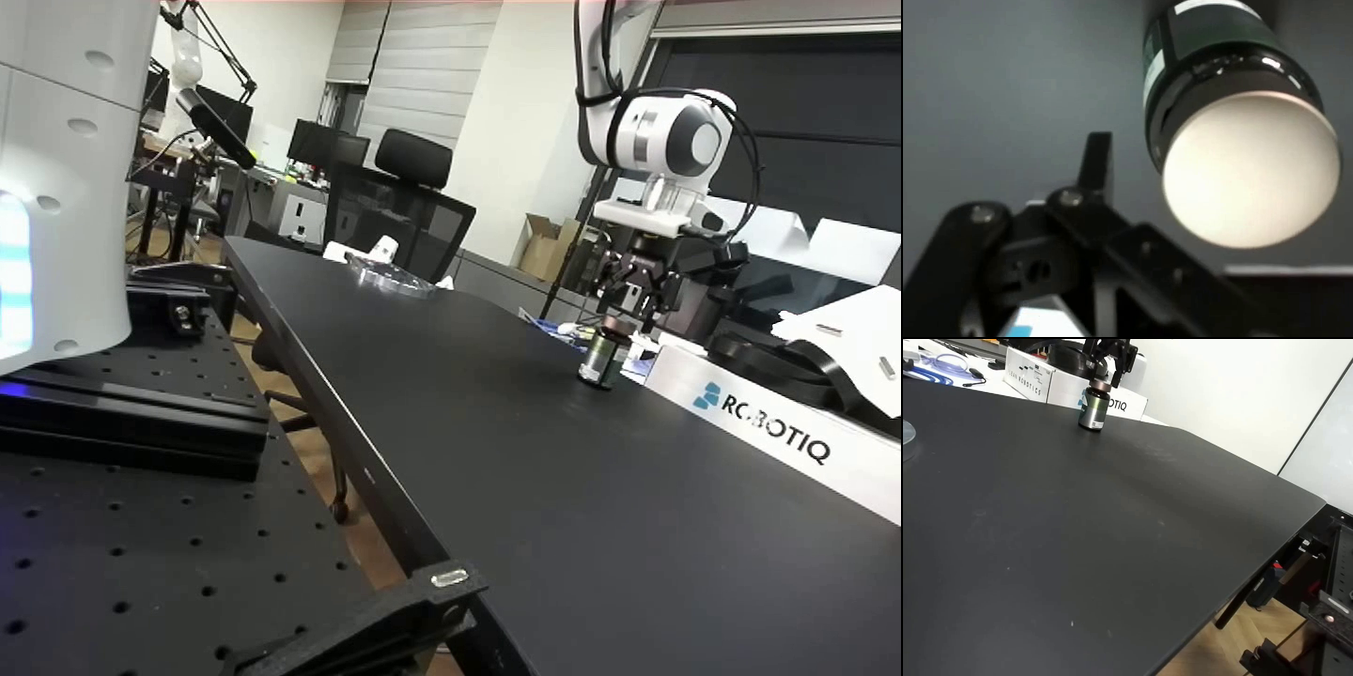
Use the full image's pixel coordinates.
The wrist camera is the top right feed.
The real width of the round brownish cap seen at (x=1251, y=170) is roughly 5.3 cm.
